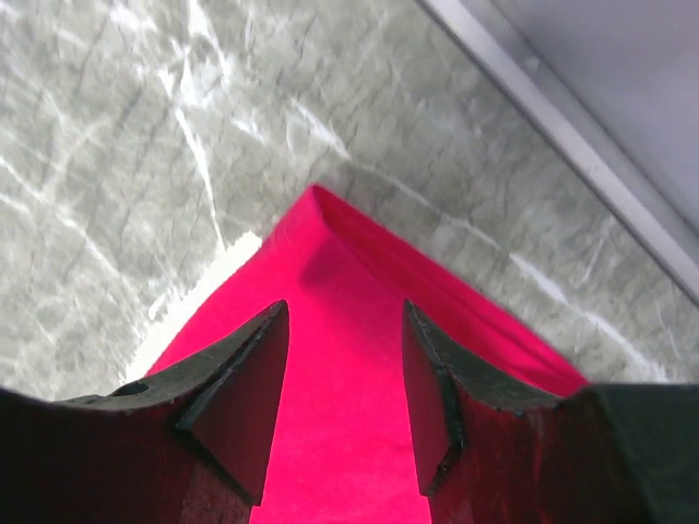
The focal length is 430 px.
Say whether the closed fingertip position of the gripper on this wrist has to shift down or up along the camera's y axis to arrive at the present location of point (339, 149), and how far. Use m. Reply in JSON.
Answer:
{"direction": "up", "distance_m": 0.063}

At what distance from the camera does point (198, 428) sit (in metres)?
0.068

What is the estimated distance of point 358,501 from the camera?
19.3 centimetres

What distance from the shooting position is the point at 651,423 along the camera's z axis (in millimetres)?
32

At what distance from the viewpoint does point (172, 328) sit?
0.195 metres

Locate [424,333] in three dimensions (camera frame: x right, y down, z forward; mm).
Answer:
(17, 19, 112)

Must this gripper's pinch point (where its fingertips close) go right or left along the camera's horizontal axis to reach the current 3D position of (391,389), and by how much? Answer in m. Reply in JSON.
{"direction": "right", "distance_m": 0.020}

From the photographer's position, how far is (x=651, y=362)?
19.1 cm

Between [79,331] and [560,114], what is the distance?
230 mm

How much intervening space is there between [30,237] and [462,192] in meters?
0.188

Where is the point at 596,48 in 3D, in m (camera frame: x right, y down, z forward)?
(0.086, -0.076, 0.153)

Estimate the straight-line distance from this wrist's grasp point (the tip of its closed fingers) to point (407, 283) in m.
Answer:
0.039

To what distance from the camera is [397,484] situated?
18.9 centimetres

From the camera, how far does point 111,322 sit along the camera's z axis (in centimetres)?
19.5

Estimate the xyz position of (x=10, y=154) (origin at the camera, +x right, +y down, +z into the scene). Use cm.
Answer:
(-14.5, -4.4, 17.8)

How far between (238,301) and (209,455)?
0.354ft

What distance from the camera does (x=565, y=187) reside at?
0.569ft

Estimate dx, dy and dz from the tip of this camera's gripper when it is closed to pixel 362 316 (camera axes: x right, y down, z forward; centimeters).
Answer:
(0.7, 0.5, 2.8)

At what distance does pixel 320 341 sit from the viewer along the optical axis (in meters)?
0.180

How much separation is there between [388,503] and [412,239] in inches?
4.70

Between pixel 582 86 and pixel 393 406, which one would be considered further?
pixel 393 406

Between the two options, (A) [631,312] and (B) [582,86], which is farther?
(A) [631,312]

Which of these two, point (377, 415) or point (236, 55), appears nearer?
point (236, 55)

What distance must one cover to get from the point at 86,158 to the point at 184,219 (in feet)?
0.153

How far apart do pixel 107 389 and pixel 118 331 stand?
32 mm
